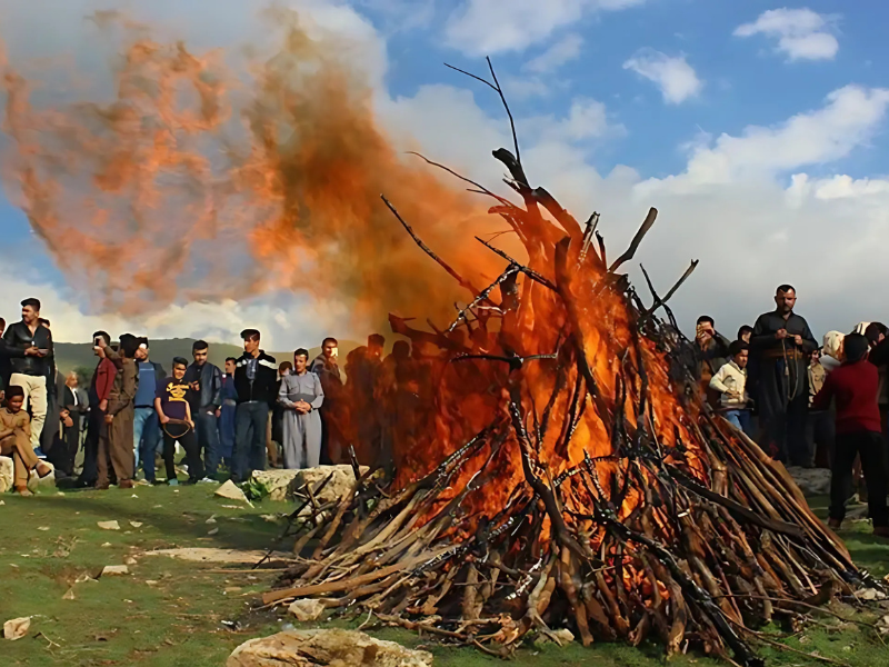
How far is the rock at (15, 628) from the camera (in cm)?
494.1
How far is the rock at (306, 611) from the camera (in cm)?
541.8
